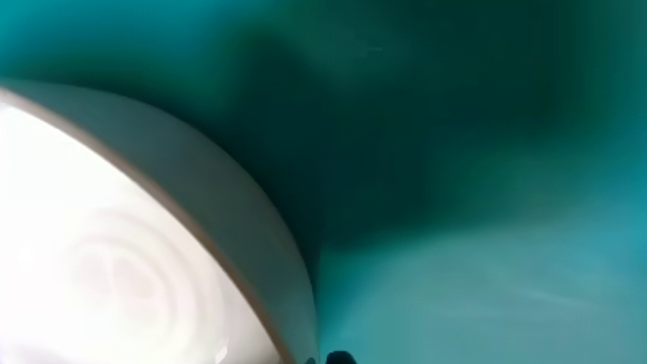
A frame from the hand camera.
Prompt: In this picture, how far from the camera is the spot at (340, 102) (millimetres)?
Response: 102 mm

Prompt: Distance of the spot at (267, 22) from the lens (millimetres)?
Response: 100 mm

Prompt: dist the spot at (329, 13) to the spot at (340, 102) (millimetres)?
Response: 16 mm

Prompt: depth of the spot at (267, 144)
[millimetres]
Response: 109 mm

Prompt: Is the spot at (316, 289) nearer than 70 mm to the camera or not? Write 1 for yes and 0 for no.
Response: 0

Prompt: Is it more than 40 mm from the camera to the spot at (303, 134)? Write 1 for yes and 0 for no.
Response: 1

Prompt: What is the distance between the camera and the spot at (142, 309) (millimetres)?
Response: 126 mm

